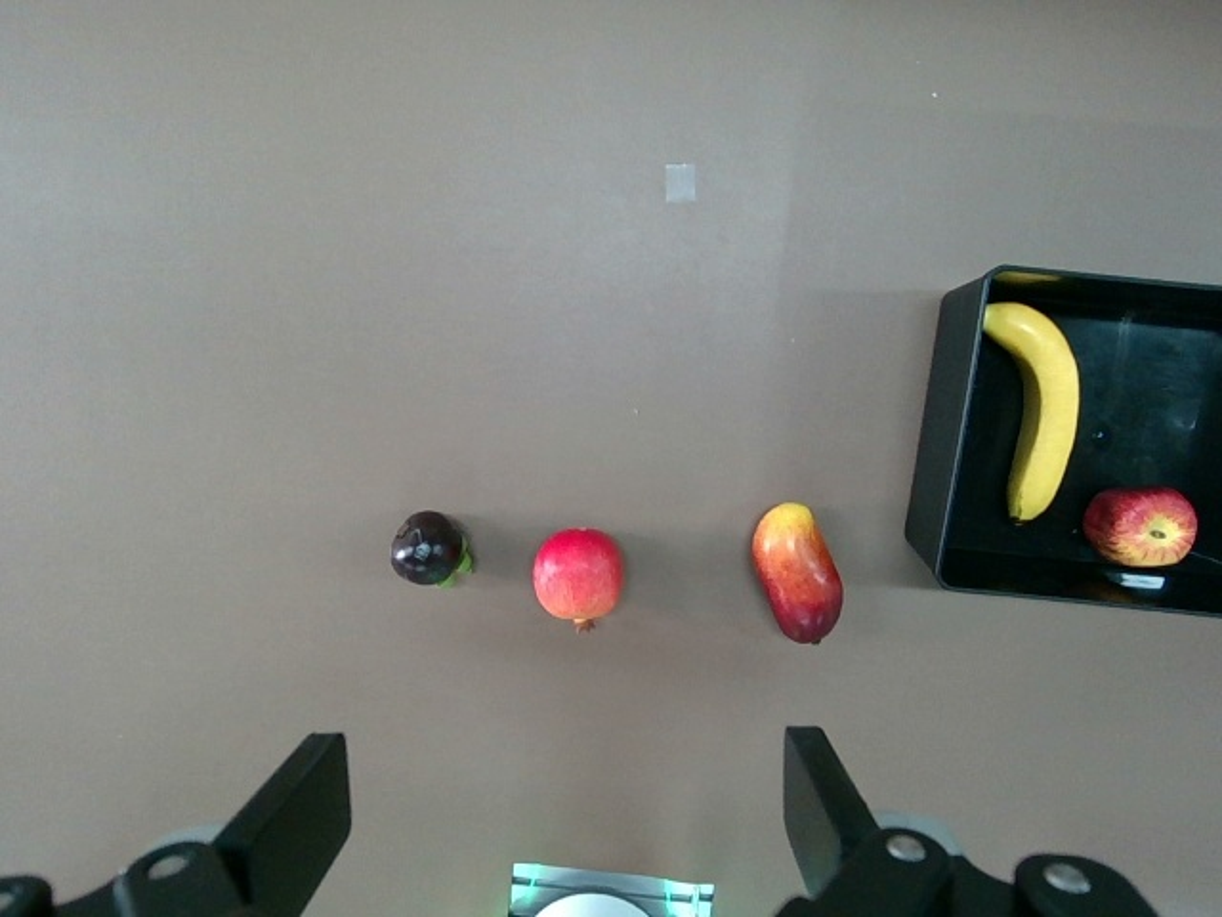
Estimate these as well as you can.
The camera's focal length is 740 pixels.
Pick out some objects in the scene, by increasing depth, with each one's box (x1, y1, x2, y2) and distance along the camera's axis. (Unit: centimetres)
1. red apple: [1083, 487, 1197, 567], 58.1 cm
2. yellow banana: [983, 302, 1079, 522], 58.4 cm
3. red apple: [533, 527, 624, 632], 59.9 cm
4. red apple: [752, 502, 844, 644], 60.4 cm
5. black plastic bin: [905, 266, 1222, 615], 62.2 cm

